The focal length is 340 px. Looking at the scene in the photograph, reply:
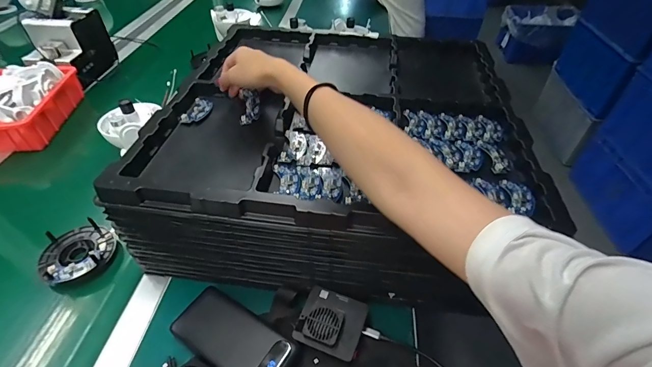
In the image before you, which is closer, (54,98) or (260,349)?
(260,349)

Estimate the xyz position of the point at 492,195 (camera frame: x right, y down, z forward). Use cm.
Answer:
(19.9, 1.5, 40.6)

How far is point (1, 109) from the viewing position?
0.65 meters

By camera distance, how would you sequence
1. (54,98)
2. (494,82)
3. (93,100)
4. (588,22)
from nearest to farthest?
(494,82) < (54,98) < (93,100) < (588,22)

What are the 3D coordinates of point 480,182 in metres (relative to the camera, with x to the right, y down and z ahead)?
(0.189, -0.001, 0.417)

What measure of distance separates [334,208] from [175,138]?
10.58 inches

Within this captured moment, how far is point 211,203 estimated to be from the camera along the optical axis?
1.242 feet

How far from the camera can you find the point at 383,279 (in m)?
0.43

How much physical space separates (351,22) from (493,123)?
590mm

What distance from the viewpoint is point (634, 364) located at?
0.557ft

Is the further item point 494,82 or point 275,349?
point 494,82

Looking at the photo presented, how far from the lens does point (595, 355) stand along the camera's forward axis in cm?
18.4

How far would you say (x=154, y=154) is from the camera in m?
0.46

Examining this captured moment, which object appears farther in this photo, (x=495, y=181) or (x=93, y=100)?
(x=93, y=100)

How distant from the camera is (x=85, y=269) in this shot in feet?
1.59

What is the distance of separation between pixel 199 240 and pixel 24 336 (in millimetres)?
816

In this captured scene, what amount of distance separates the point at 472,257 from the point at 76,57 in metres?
1.03

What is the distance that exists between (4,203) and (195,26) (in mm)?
1153

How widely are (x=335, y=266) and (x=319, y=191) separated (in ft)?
0.32

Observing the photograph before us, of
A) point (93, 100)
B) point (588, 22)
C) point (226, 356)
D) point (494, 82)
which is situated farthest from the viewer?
point (588, 22)

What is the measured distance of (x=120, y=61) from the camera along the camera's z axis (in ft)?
3.19

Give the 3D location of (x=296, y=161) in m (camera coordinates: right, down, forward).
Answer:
(-0.039, -0.029, 0.449)

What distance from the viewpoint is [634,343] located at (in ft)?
0.56
